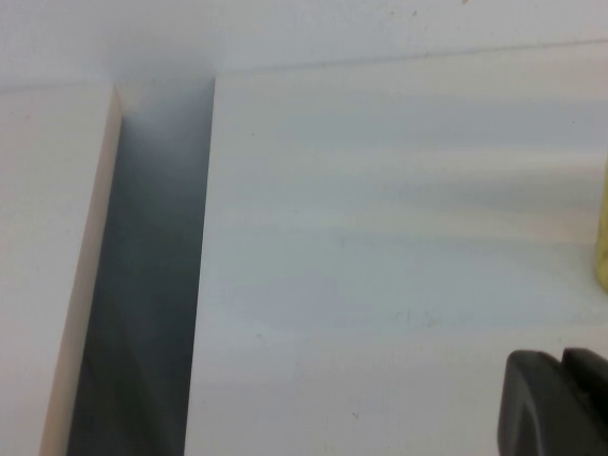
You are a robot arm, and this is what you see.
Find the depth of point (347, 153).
Point (347, 153) sits about 44.3 cm away.
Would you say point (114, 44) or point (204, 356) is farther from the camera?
Point (114, 44).
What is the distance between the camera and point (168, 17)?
It's 52.4 cm away.
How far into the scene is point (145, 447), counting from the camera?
Roughly 81.6 cm.
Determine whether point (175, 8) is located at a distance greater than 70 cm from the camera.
nope
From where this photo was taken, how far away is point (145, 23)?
52.6 cm or so.
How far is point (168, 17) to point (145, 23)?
Just about 1.9 cm.
